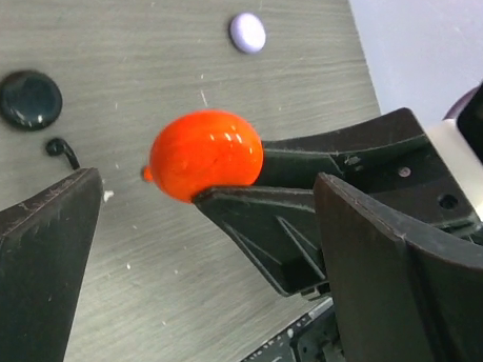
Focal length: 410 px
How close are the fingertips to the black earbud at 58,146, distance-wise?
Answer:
213 mm in a straight line.
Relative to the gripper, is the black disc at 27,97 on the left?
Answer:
yep
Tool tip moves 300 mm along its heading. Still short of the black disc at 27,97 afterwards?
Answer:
nope
